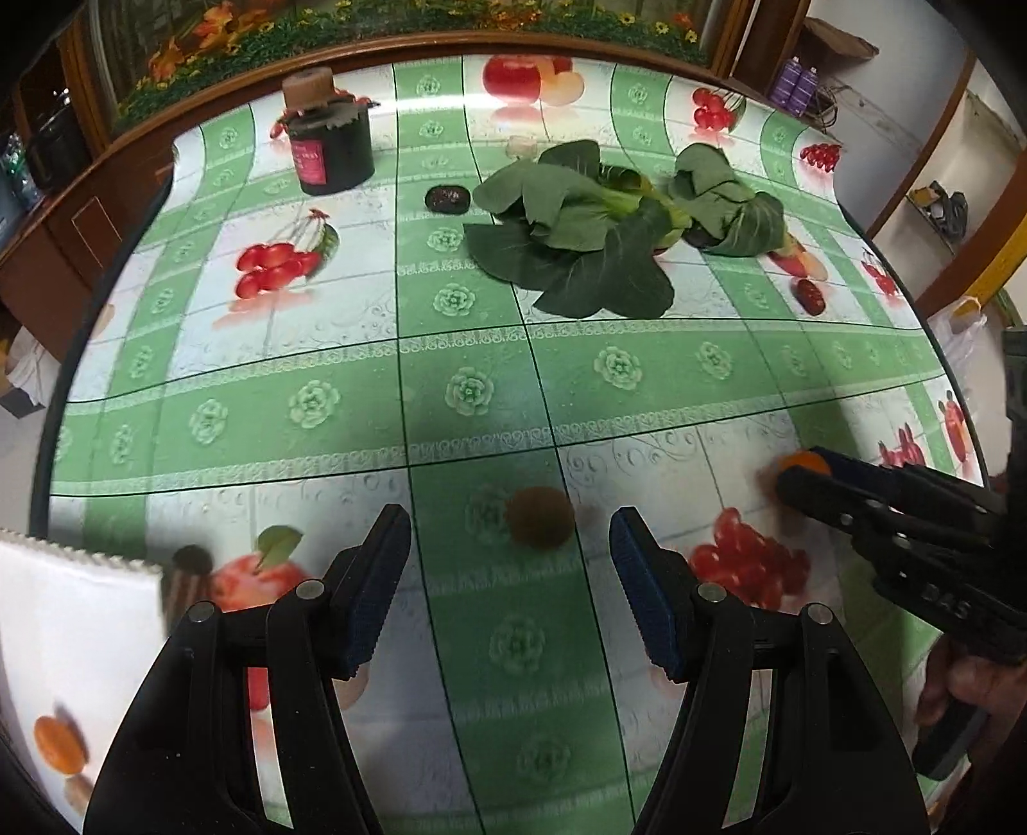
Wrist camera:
<question>How much is the width of the small brown fruit at (539, 517)? Answer in a sentence.</question>
<answer>It measures about 2.7 cm.</answer>
<question>which of the round table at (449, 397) and the dark jar does the camera see from farther away
Answer in a sentence.</question>
<answer>The dark jar is further away.</answer>
<question>So how far is the dark wrinkled fruit at (447, 199) from the dark jar at (331, 151)? Answer in a sentence.</question>
<answer>My estimate is 9.1 cm.</answer>
